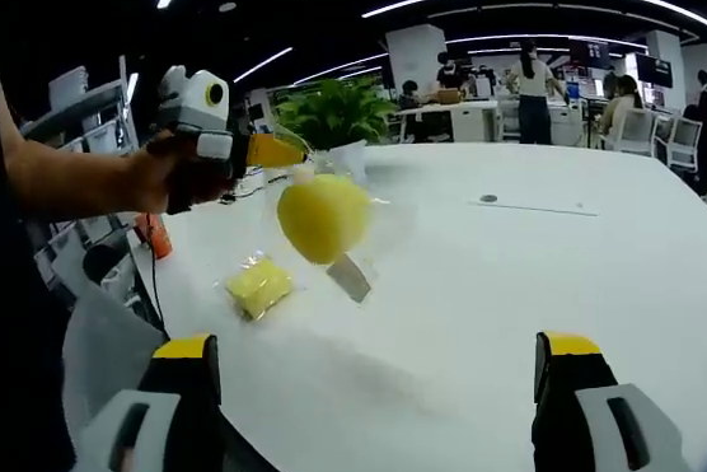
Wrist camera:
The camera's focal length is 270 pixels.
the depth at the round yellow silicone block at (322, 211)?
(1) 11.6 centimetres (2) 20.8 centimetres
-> 2
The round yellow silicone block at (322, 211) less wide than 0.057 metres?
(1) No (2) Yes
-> 1
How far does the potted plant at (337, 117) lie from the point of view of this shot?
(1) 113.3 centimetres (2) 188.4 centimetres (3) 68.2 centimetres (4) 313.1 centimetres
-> 3
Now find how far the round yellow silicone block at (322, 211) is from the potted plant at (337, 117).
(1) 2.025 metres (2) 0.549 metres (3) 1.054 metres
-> 2
